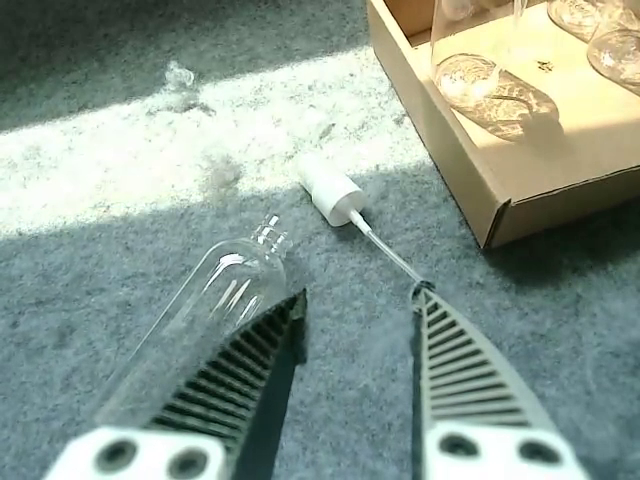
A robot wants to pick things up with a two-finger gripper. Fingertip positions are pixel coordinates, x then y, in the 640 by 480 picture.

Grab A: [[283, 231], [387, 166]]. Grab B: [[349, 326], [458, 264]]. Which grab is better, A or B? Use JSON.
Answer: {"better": "A", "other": "misses"}

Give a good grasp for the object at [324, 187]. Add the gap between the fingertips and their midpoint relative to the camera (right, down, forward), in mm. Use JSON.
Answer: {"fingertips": [[302, 224], [375, 180]], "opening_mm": 45, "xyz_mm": [10, -19, 232]}

